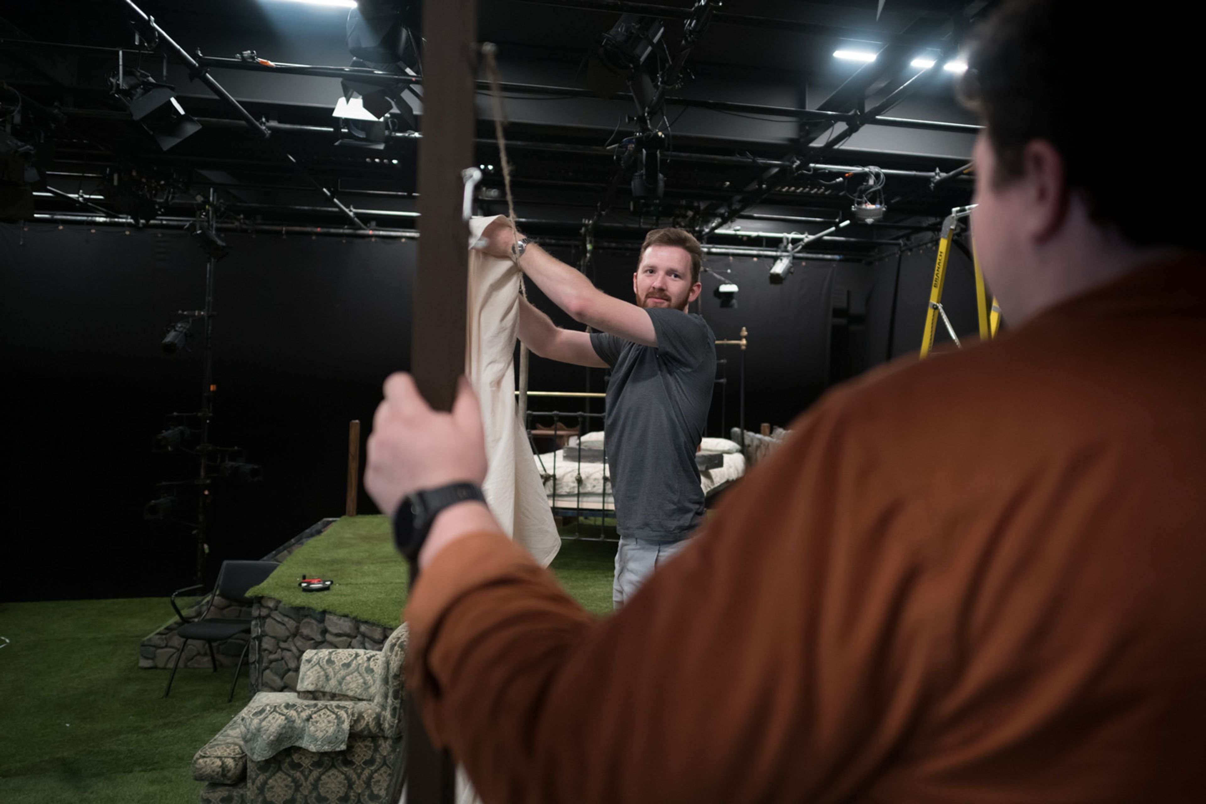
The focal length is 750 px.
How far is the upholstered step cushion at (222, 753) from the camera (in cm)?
329.5
